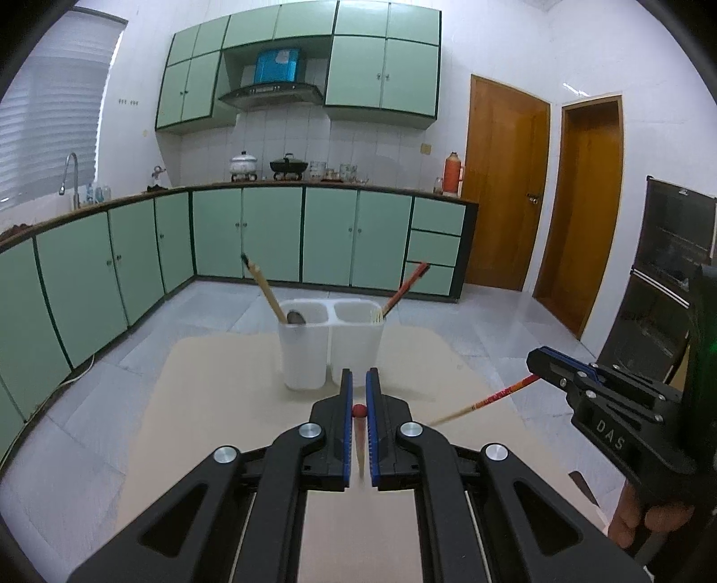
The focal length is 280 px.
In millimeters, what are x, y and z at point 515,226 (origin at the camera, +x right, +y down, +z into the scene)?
(1502, -751, 2250)

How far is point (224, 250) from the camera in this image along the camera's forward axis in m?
1.917

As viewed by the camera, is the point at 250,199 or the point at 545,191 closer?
the point at 250,199

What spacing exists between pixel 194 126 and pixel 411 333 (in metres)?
2.548

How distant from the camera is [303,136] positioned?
200.6 cm

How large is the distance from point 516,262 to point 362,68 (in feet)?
7.262

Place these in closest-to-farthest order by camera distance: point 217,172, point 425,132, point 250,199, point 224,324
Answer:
1. point 224,324
2. point 250,199
3. point 425,132
4. point 217,172

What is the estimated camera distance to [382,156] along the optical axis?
6.787 feet

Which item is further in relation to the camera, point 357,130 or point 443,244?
point 357,130

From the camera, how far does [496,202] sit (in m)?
2.169

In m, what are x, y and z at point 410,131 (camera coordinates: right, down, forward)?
(0.438, -1.465, 1.954)

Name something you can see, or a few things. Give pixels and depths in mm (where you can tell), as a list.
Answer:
- white twin-cup holder (332, 345): 387 mm
- wooden-handled utensil (265, 287): 301 mm
- chopstick (360, 411)
- beige table (215, 404): 351 mm

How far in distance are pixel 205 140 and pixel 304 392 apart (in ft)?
8.903

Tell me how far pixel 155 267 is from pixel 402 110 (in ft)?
6.495

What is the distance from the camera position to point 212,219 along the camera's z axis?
1.811 m

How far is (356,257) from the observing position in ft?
6.266

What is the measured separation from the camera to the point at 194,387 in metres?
0.371

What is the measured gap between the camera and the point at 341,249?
1.890 metres
